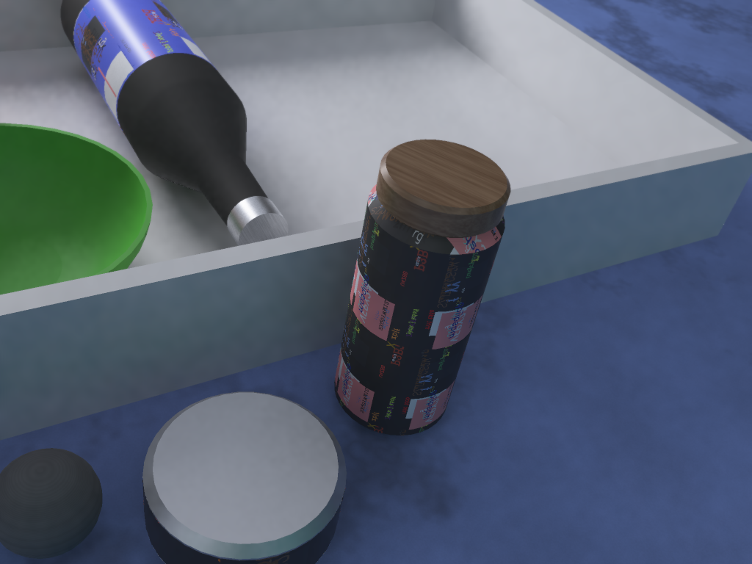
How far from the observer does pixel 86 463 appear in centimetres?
32.1

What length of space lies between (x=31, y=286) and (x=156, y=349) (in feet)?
0.343

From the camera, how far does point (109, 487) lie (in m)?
0.352

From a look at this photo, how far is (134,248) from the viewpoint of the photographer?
0.401m

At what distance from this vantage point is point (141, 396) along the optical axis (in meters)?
0.390

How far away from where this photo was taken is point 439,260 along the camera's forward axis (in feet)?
1.055

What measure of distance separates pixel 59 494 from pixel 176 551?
0.050 m

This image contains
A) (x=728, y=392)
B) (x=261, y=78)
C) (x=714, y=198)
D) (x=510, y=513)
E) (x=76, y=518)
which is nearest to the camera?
(x=76, y=518)

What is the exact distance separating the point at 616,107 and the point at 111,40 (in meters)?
0.389

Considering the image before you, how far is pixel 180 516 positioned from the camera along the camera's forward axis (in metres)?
0.308

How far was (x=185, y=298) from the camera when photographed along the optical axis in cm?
36.4

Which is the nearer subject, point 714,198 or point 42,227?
point 42,227

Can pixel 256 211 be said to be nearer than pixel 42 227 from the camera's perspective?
Yes

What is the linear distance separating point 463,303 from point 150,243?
225 mm

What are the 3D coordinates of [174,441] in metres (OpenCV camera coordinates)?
(-0.085, 0.068, 0.334)

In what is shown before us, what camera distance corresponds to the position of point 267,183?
21.61 inches

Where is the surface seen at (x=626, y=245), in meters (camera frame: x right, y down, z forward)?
(0.171, -0.025, 0.538)
